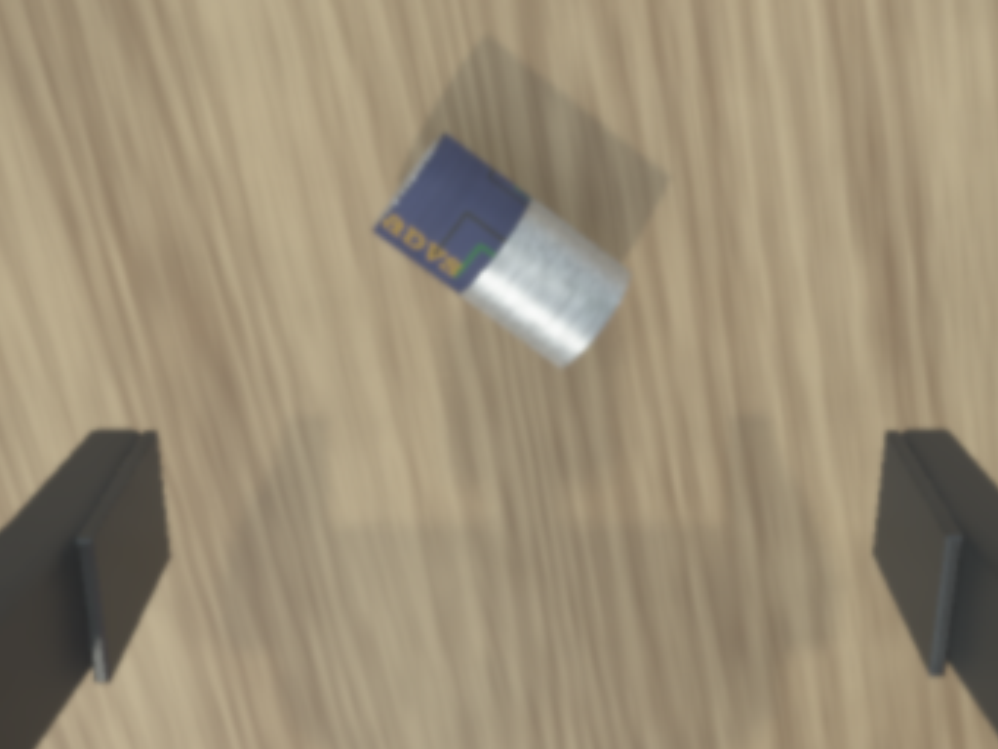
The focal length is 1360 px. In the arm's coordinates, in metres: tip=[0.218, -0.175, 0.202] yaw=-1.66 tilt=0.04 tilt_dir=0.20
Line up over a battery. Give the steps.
Battery: at (501, 253)
Going straight down, the gripper lands at: (532, 238)
Offset right in the picture: about -0.007 m
Offset up in the picture: about -0.003 m
Picture right, in the arm's axes = (cos(yaw), sin(yaw)) = (cos(-1.66), sin(-1.66)) = (-0.089, -0.996)
Picture up, in the arm's axes = (-sin(yaw), cos(yaw)) = (0.996, -0.089)
Move = offset right * picture right + offset up * picture up = -0.007 * (-0.089, -0.996) + (-0.003) * (0.996, -0.089) = (-0.002, 0.007) m
Goal = tip + move = (0.218, -0.175) + (-0.002, 0.007) = (0.216, -0.168) m
Distance to move = sqrt((-0.002)^2 + 0.007^2) = 0.007 m
Lined up before moving (within 0.02 m)? 0.007 < 0.02, so yes
